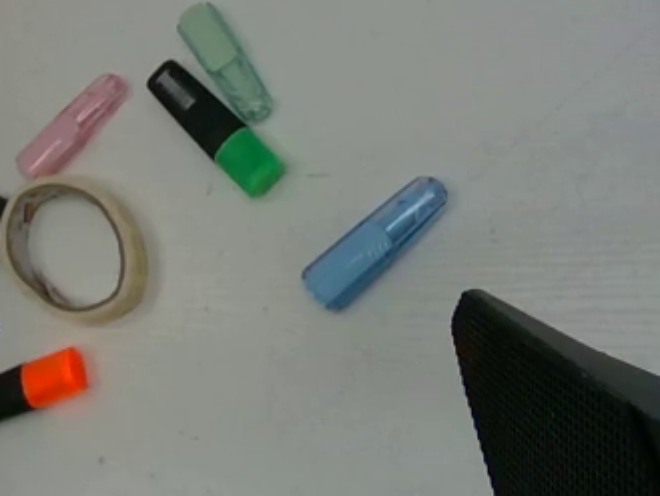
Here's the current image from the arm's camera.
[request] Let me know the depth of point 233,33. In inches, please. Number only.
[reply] 18.2
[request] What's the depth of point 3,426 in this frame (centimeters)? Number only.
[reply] 44.8
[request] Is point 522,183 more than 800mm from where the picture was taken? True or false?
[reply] False
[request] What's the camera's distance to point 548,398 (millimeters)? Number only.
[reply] 112
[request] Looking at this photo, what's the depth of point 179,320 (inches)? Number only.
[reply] 17.1
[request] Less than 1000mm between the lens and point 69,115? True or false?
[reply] True
